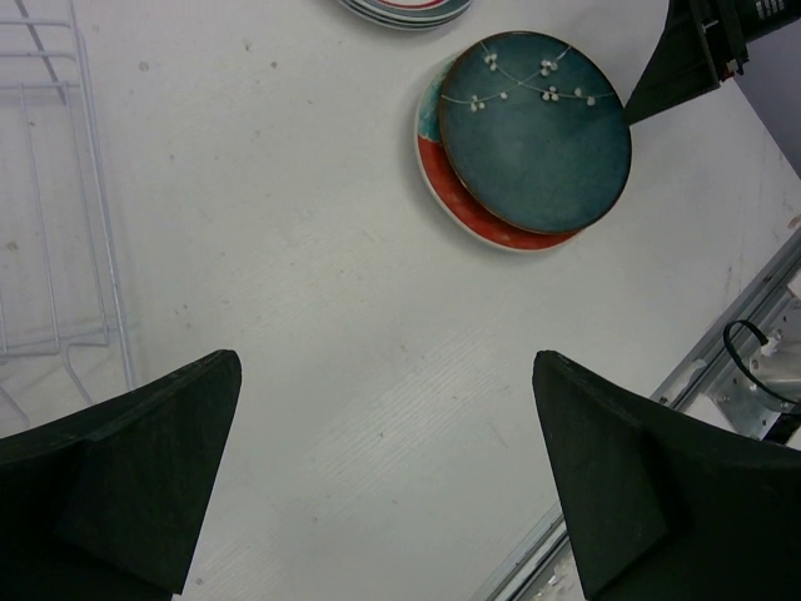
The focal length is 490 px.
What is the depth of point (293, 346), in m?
0.410
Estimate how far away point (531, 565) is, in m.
0.446
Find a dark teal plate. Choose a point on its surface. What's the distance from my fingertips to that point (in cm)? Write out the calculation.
Where the fingertips would meet: at (384, 360), depth: about 14.9 cm
Dark teal plate: at (546, 163), depth: about 49.1 cm
Forward = object depth - fingertip depth = 49.1 - 14.9 = 34.2 cm
Right of the fingertips: about 14.9 cm
Down from the fingertips: about -16.1 cm
Straight-line distance = sqrt(forward^2 + right^2 + down^2) = sqrt(34.2^2 + 14.9^2 + (-16.1)^2) = 40.6 cm
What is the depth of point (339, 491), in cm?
40.5
